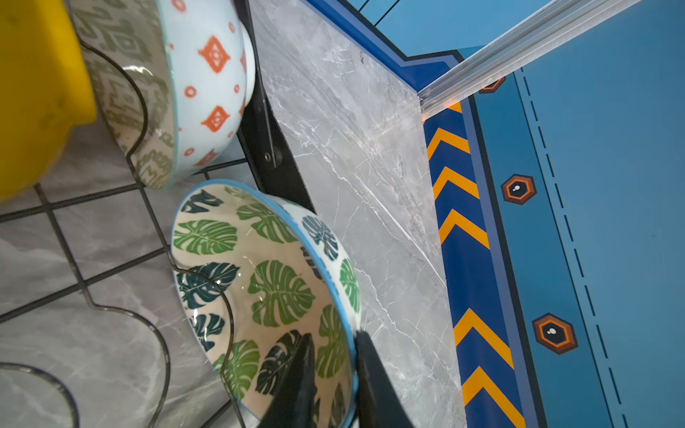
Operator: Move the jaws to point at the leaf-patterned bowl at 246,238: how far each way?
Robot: left: 5.8 centimeters / up: 0.4 centimeters
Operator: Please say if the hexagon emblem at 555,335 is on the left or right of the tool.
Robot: right
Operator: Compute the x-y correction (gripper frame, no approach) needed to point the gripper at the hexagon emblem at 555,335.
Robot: right: 30.1 centimeters / down: 20.4 centimeters
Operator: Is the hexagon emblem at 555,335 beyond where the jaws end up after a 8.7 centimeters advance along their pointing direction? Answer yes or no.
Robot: yes
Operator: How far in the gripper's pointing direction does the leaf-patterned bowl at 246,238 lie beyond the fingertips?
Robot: ~6.7 centimeters
